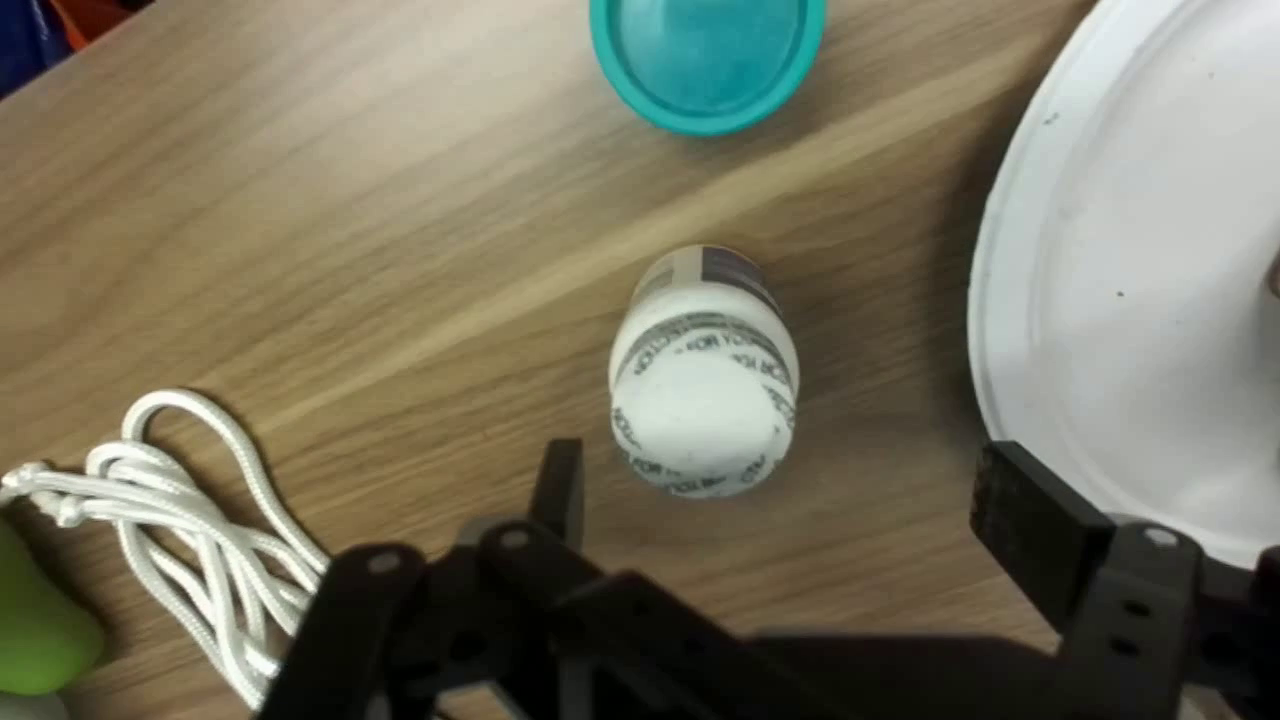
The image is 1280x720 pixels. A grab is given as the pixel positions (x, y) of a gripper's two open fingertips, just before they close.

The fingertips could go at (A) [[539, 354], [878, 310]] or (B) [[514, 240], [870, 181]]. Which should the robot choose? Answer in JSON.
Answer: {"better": "A", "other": "misses"}

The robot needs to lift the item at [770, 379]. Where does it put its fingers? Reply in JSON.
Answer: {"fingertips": [[581, 361], [841, 360]]}

